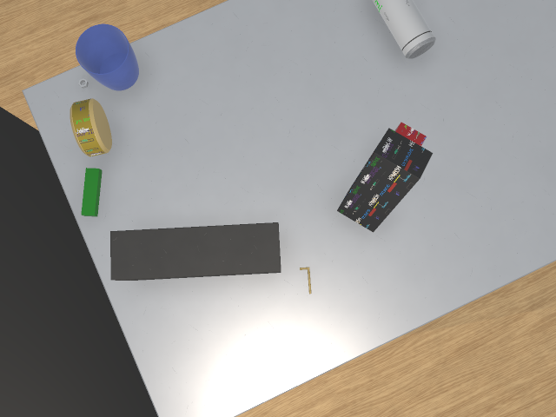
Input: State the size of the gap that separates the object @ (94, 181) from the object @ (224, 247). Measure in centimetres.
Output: 6.7 centimeters
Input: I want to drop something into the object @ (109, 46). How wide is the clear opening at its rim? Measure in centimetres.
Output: 7.7 centimeters
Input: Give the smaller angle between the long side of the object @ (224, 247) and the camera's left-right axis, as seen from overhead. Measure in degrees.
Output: 3°
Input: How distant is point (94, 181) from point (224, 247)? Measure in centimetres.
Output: 26.3 centimeters
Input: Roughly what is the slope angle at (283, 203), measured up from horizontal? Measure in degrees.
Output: 0°
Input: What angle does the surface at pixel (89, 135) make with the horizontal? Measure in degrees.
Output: 35°
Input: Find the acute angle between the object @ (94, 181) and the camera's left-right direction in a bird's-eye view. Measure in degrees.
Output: 87°
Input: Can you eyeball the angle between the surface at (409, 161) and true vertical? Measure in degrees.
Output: 69°
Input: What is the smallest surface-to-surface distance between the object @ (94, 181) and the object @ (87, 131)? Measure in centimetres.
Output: 2.0 centimeters
